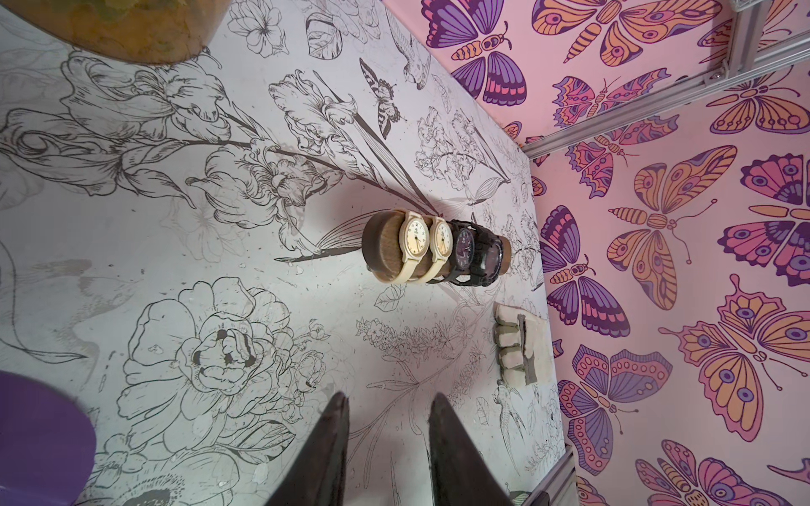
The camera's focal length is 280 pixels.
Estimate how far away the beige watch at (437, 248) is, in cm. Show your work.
Real span ≈ 5.3 cm
Edge pixels: (428, 280), (445, 221)
Span in the image = √((445 - 428)² + (280 - 221)²) = 61 px
Distance from the camera = focal length × real span / span in the image = 280 × 5.3 / 61 = 24.3 cm
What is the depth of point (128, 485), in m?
0.160
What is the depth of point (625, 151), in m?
0.693
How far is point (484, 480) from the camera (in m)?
0.061
